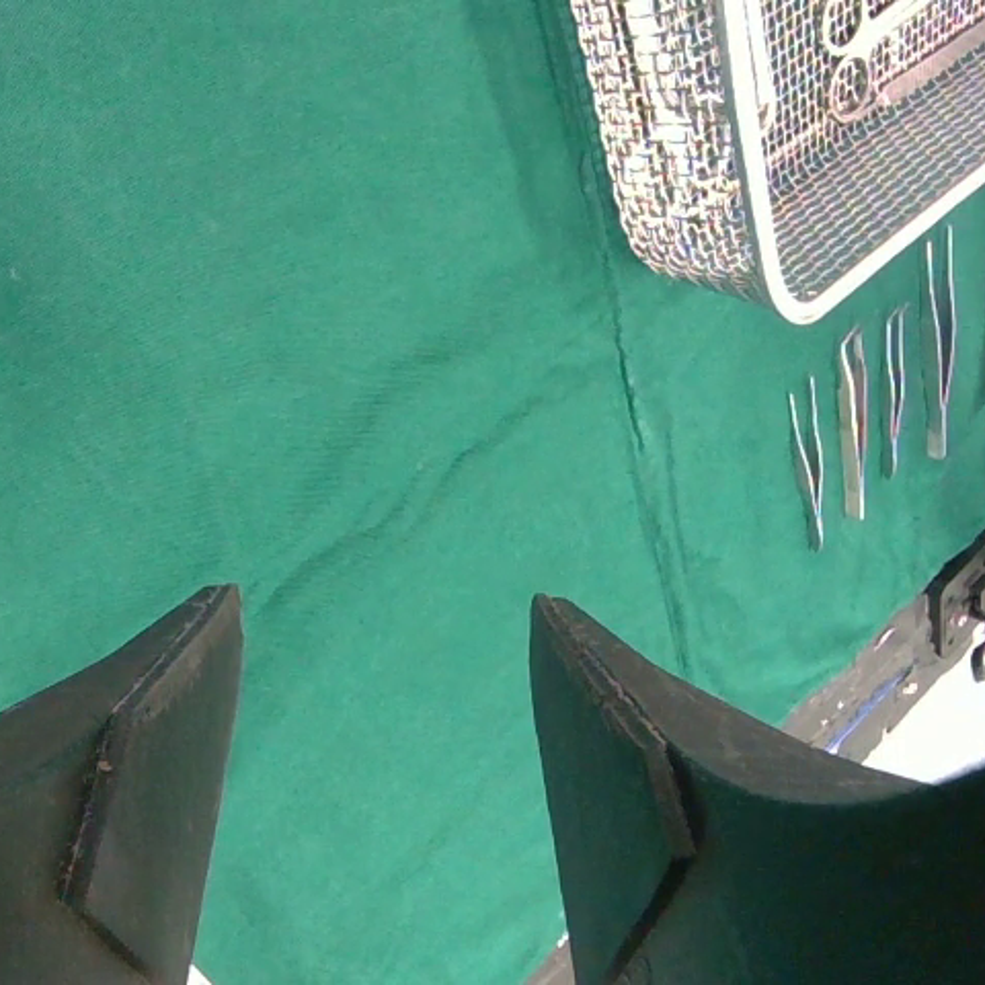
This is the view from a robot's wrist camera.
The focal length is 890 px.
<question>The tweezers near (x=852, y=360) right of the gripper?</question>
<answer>yes</answer>
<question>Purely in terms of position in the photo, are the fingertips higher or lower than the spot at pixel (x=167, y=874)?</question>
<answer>higher</answer>
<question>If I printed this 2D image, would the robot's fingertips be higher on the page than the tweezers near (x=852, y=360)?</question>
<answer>no</answer>
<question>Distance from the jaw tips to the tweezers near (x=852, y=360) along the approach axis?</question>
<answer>about 9.6 inches</answer>
